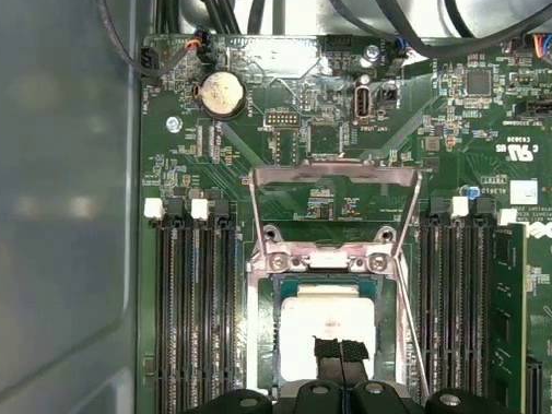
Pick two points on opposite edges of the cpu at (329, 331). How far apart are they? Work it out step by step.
Physical span ~ 4.5 cm
Edge pixels: (278, 334), (375, 330)
Span in the image = sqrt((375 - 278)**2 + (334 - 330)**2) = 97 px
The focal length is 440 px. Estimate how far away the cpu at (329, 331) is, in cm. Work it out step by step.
Distance = focal length * physical span / span in the image = 440 * 4.5 / 97 = 20.4 cm
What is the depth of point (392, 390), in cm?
11.1
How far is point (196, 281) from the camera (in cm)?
20.5
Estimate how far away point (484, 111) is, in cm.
21.0
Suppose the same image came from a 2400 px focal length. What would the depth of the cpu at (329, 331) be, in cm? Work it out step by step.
Distance = focal length * physical span / span in the image = 2400 * 4.5 / 97 = 111.3 cm
